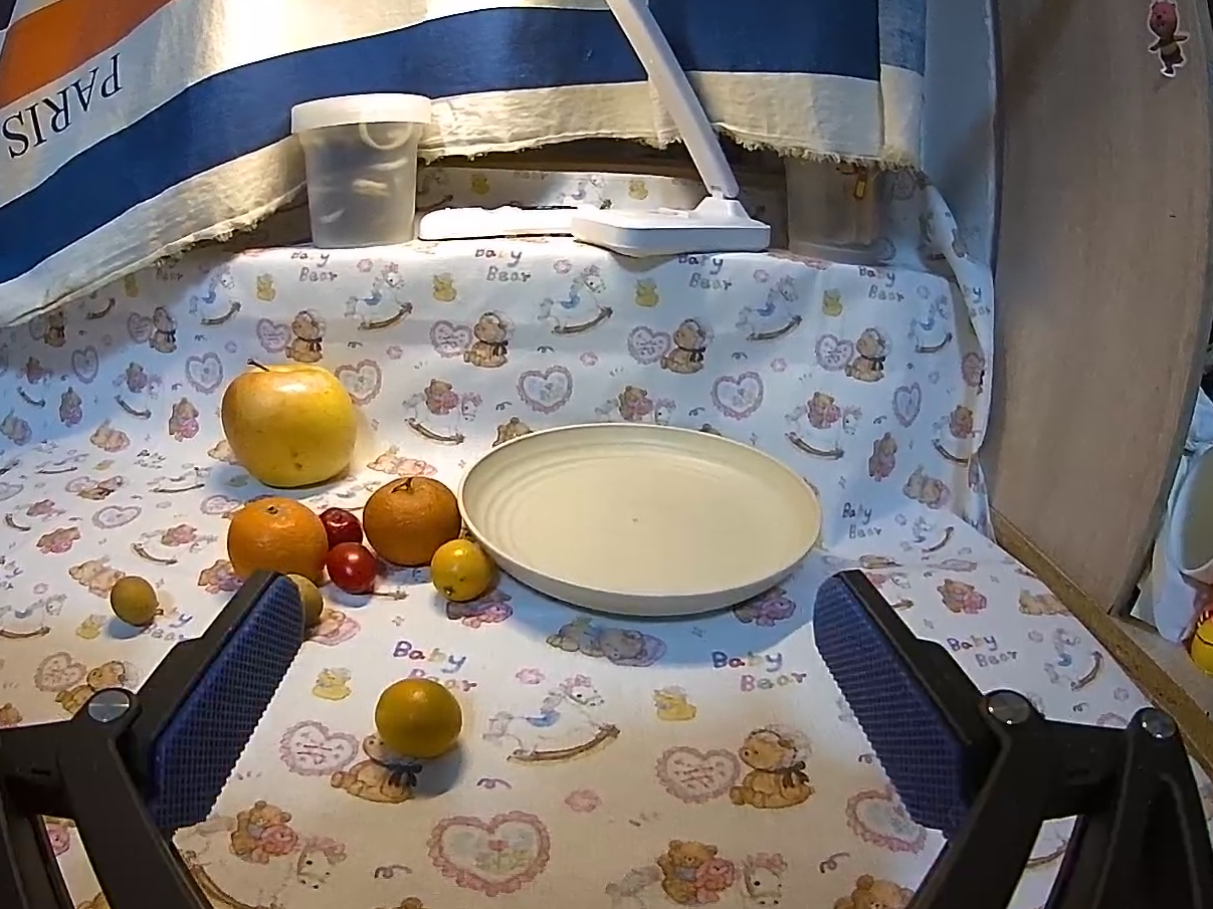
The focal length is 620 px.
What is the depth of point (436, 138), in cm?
43.6
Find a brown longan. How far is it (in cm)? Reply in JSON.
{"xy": [134, 600], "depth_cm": 22.1}
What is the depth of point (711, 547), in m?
0.313
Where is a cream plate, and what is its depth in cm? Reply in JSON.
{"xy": [641, 522], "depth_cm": 33.7}
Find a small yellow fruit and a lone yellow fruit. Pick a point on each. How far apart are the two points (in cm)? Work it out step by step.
Small yellow fruit: pixel (462, 570), depth ≈ 26.5 cm
Lone yellow fruit: pixel (417, 715), depth ≈ 17.6 cm
Gap across the image ≈ 2.6 cm
Depth gap = 26.5 - 17.6 = 8.9 cm
Distance = √(gap across the image² + depth gap²) = √(2.6² + 8.9²) = 9.3 cm
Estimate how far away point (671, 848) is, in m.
0.149
